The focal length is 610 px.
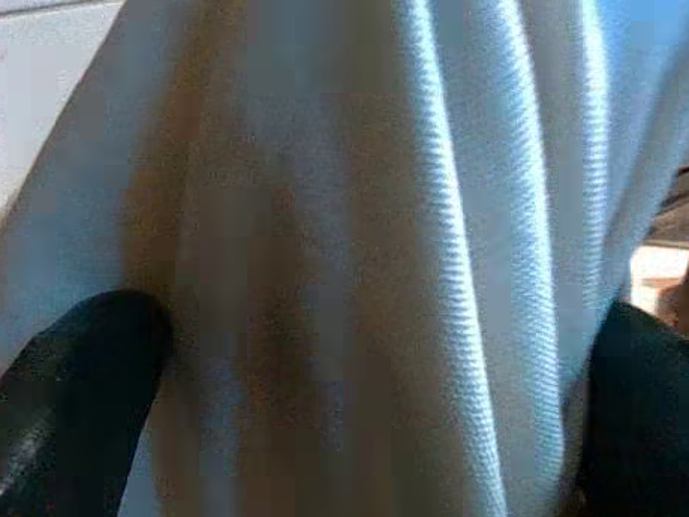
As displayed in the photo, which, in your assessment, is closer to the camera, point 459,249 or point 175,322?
point 459,249

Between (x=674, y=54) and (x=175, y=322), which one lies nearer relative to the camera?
(x=674, y=54)

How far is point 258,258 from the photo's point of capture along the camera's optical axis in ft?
0.259

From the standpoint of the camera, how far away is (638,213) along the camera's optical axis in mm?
74

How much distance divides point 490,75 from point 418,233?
17mm

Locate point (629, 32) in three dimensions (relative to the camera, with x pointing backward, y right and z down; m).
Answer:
(-0.069, 0.031, -0.025)

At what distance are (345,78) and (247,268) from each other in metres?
0.030

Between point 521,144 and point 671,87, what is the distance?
2.3 centimetres

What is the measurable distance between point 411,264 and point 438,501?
0.086ft

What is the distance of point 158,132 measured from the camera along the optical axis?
3.47 inches

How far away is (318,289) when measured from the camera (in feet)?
0.233

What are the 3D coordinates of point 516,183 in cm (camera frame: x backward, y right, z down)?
(-6.3, 1.7, -0.8)

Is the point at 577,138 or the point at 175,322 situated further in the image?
the point at 175,322

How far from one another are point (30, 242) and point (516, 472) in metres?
0.081

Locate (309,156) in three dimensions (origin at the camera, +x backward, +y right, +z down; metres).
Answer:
(-0.067, -0.004, -0.011)

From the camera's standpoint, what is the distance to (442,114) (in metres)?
0.061

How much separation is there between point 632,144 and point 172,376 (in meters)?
0.074

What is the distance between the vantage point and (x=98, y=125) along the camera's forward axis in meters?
0.090

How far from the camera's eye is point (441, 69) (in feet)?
0.202

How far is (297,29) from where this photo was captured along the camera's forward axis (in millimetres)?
65

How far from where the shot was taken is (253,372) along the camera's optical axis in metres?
0.088
